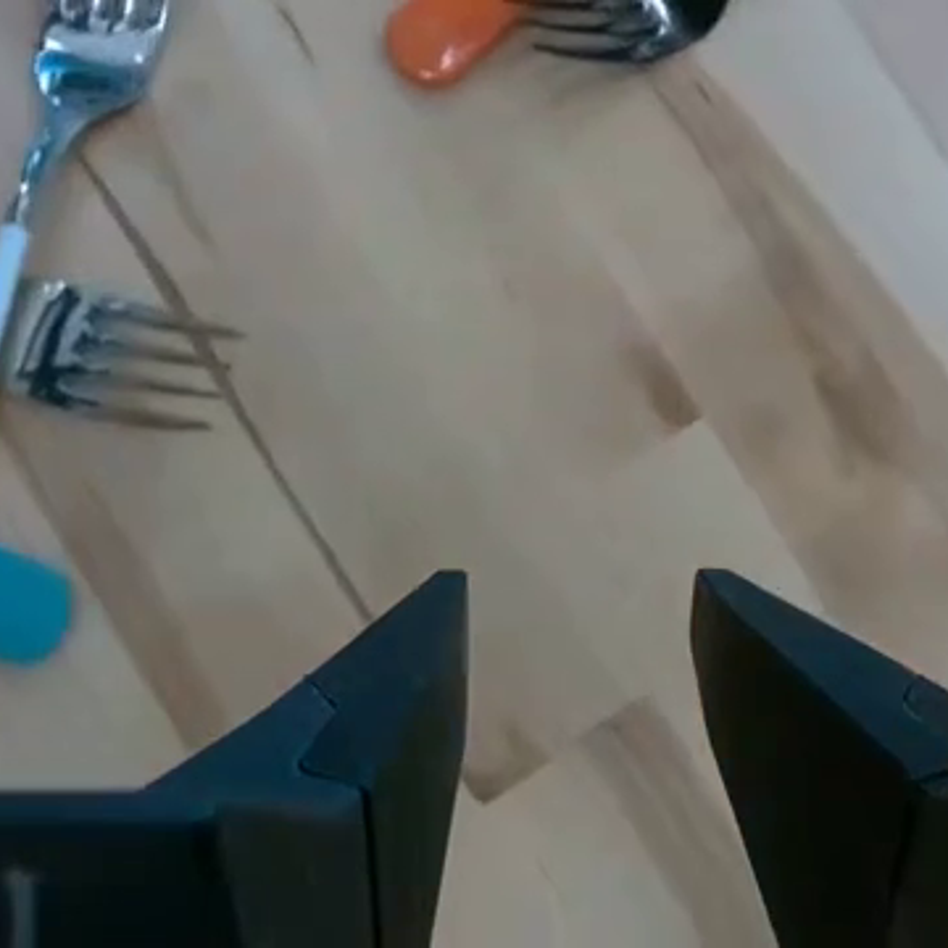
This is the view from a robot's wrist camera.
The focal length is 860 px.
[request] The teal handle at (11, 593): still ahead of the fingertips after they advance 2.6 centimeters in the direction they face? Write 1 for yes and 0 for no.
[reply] 1
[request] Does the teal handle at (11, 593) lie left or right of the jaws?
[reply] Left.
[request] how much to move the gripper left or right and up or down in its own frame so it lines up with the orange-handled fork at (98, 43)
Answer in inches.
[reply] 4 inches left; 3 inches up.
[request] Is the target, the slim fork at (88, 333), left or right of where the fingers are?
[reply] Left.
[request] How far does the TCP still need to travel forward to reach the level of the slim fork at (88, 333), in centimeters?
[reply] Approximately 8 centimeters.
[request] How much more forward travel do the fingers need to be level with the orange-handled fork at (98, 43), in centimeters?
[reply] Approximately 11 centimeters.
